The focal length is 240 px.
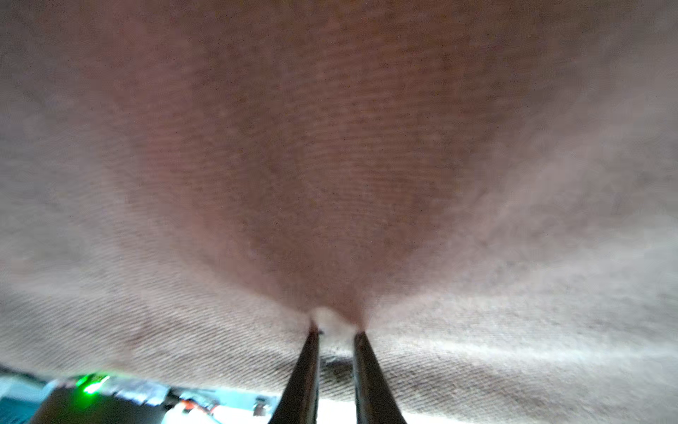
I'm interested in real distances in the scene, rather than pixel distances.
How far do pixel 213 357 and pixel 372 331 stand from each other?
0.075 meters

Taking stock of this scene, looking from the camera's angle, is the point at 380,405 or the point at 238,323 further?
the point at 238,323

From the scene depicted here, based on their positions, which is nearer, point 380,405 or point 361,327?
point 380,405

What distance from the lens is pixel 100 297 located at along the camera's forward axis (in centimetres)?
10.4

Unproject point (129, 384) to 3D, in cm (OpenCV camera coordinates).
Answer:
(-10.5, 8.2, 11.9)

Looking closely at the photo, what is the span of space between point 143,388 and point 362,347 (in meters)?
0.120

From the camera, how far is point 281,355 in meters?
0.113

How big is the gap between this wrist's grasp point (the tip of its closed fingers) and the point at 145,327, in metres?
0.087

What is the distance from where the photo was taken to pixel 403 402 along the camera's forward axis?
0.106 metres

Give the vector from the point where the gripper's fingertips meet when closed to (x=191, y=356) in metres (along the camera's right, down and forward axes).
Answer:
(-0.068, 0.013, 0.018)

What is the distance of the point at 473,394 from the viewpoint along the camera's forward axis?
0.359ft

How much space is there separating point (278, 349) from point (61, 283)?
0.311 feet

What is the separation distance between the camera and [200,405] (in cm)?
13.2

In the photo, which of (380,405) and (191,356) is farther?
(191,356)

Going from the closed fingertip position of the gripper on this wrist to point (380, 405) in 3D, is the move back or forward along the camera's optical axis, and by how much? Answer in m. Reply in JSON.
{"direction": "back", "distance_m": 0.033}

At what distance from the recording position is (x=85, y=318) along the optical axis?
10.8cm

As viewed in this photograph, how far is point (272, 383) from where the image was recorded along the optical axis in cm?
11.5

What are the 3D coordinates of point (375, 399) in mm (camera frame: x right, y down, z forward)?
(10, 47, 63)

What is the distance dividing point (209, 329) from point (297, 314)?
0.135 ft

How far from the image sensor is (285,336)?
0.110 m

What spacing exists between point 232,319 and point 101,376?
0.263 feet

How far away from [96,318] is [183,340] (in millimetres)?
40

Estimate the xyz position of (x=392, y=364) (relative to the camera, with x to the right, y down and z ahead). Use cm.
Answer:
(2.5, 6.5, 10.7)

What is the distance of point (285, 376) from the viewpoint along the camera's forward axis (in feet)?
0.382
